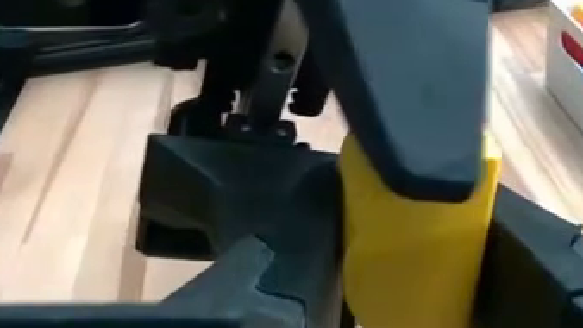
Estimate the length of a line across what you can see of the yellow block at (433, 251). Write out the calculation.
Physical span ≈ 2.0 cm
Opposite edges: (345, 251), (483, 251)
Span in pixels = 483 − 345 = 138 px
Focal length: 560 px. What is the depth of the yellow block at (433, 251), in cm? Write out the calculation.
Depth = focal length × physical span / span in pixels = 560 × 2.0 / 138 = 8.1 cm
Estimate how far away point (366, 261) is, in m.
0.083
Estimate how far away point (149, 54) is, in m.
0.542
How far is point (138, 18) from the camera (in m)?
0.150
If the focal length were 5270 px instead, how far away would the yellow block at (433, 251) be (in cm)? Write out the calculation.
Depth = focal length × physical span / span in pixels = 5270 × 2.0 / 138 = 76.4 cm
